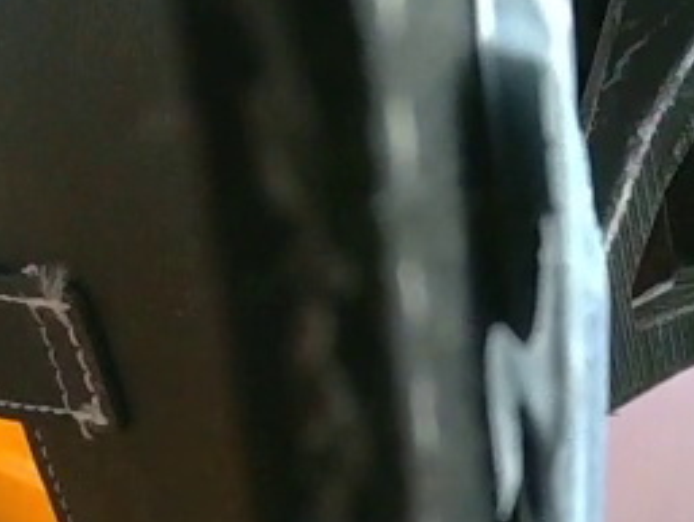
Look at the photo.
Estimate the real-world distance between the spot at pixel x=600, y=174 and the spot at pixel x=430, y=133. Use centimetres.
9.1
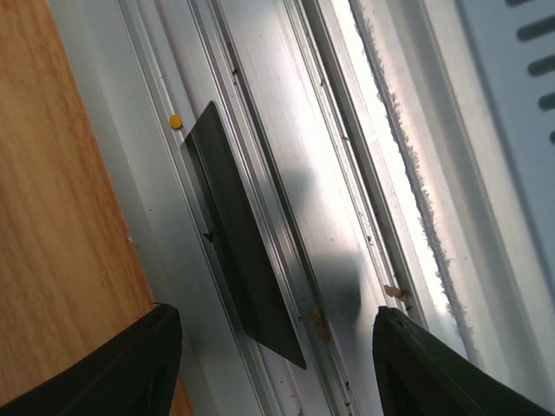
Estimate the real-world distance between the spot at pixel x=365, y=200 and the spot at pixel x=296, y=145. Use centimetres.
3.0
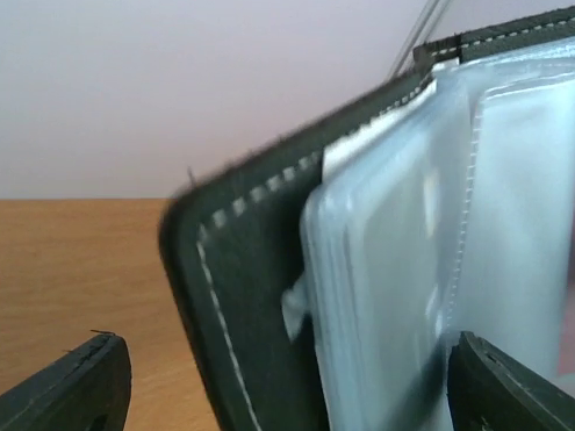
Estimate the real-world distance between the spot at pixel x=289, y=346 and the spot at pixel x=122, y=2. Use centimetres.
57.2
